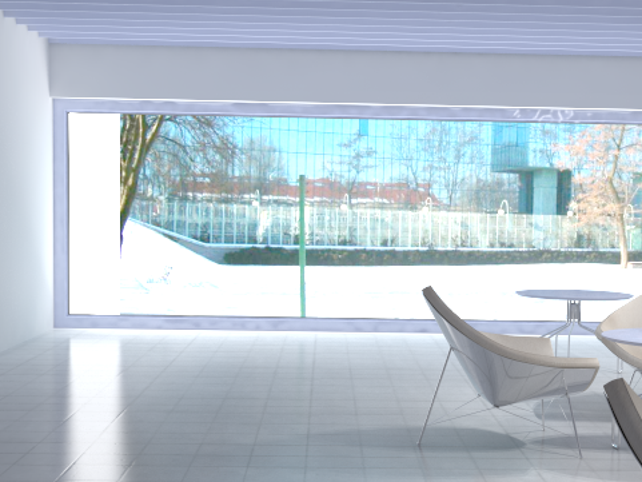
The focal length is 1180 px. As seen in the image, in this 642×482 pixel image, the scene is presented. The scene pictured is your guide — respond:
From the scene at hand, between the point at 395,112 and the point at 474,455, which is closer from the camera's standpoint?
the point at 474,455

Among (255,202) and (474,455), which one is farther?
(255,202)

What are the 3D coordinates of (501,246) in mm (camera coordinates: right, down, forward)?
(1853, 56, 12117)

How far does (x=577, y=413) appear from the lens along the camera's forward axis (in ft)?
21.3

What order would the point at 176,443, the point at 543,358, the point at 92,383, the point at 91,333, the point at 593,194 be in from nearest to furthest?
the point at 543,358, the point at 176,443, the point at 92,383, the point at 91,333, the point at 593,194

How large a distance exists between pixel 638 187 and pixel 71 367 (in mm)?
6556

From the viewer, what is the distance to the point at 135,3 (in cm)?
817

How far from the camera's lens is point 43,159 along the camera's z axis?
1010 cm

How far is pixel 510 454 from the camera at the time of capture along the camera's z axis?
5.37m

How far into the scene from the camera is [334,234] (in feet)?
39.8

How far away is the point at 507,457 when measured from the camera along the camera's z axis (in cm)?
532

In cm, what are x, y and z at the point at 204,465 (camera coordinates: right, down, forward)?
(-50, 97, 510)

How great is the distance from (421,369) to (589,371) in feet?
9.85

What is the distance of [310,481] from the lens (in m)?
4.82

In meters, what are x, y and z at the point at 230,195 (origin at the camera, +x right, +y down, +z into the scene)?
(-0.92, -0.46, 12.11)

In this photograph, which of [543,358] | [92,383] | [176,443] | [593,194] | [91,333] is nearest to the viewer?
[543,358]

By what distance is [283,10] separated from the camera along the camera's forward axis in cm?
851

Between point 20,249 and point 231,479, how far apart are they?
5034 mm

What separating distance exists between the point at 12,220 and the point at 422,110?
363 centimetres

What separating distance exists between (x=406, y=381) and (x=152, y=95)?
399cm

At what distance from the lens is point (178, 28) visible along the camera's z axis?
31.4 ft

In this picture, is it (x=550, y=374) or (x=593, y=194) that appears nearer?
(x=550, y=374)

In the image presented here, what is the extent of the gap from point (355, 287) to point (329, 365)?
3853mm
